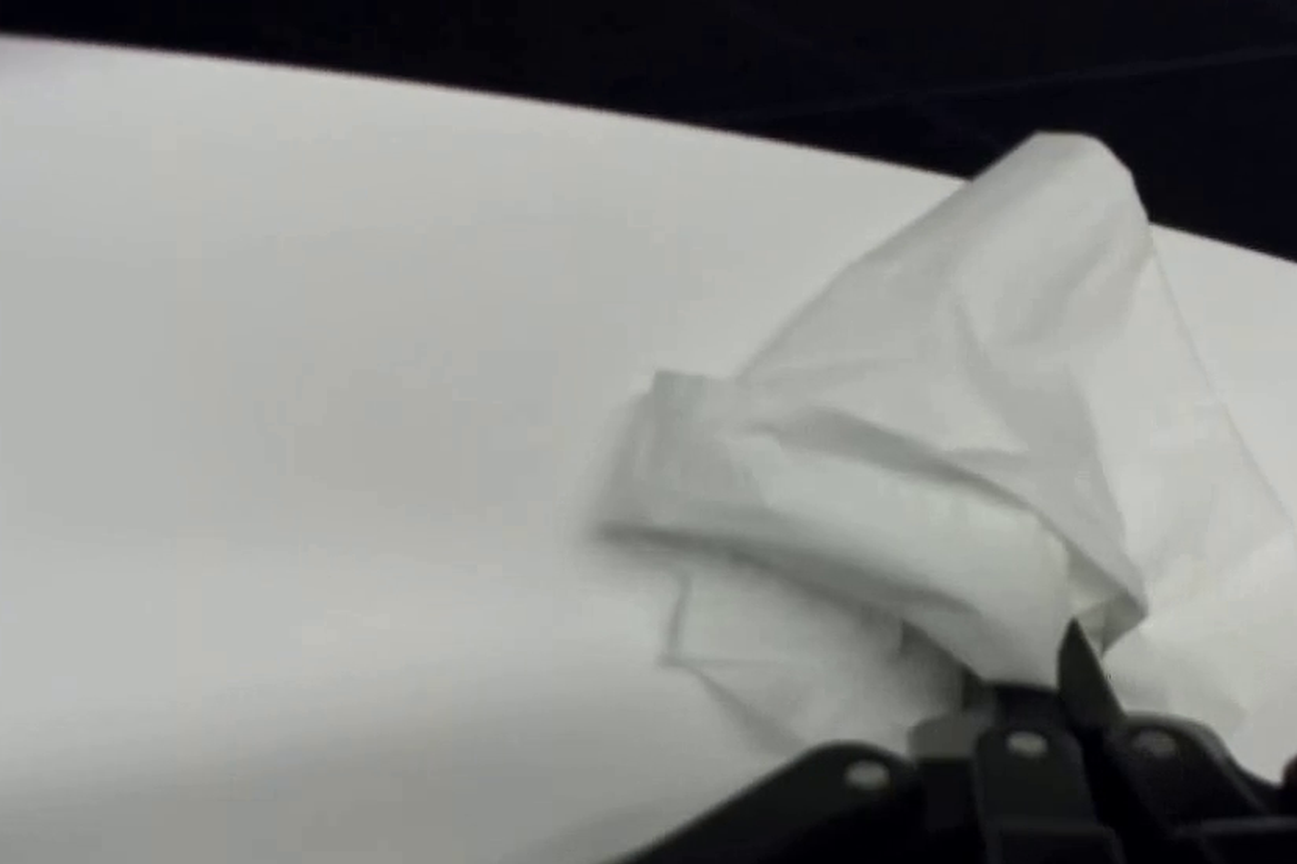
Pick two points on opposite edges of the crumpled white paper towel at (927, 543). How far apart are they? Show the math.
True span ≈ 9.3 cm
Edges: (688, 671), (1215, 389)
Apparent span = √((1215 − 688)² + (671 − 389)²) = 598 px
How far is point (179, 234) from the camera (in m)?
0.145
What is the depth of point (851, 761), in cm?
12.1
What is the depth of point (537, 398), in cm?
15.9
